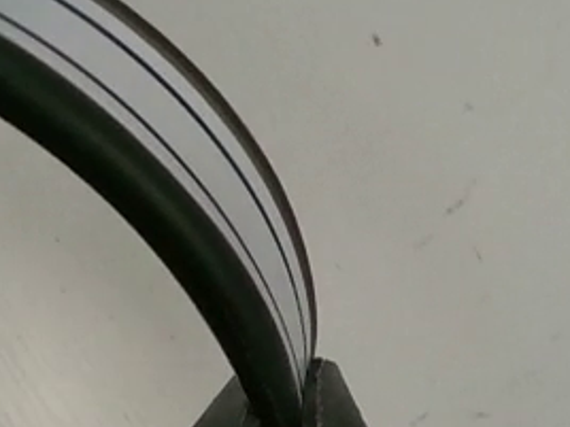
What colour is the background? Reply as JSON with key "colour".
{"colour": "off-white"}

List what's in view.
A dark curved band with thinner curved strands beside it, dark gripper tips, and a pale, marked surface.

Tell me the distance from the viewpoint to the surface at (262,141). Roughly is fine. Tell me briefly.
I'd estimate 47cm.

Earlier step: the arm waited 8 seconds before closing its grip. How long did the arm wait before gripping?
8 seconds

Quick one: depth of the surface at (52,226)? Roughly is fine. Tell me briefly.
Approximately 41cm.

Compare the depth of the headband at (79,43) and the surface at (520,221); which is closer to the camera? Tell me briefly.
The headband at (79,43), I think.

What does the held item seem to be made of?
It seems to be made of smooth plastic.

